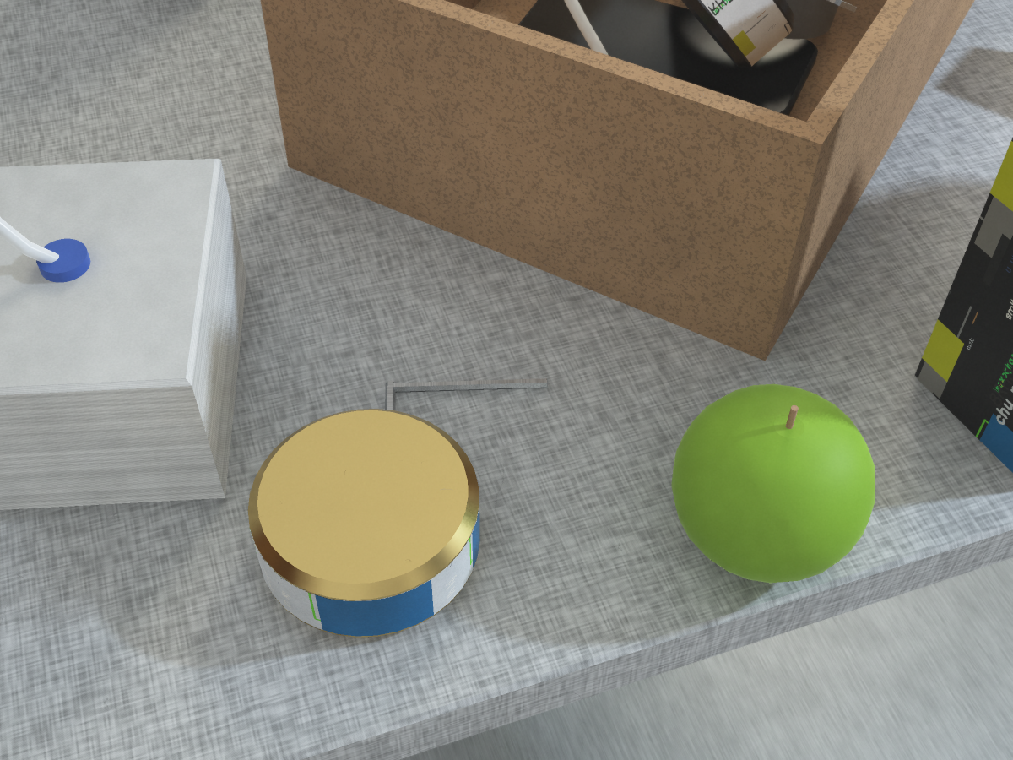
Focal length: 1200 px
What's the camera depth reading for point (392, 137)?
556 mm
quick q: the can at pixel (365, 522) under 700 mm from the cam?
yes
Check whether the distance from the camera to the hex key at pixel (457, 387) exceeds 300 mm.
yes
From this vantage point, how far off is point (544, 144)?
510 mm
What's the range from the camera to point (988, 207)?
448 mm
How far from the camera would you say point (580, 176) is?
511 mm
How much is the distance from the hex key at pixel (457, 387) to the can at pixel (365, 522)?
100 mm
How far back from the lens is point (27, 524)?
472 mm
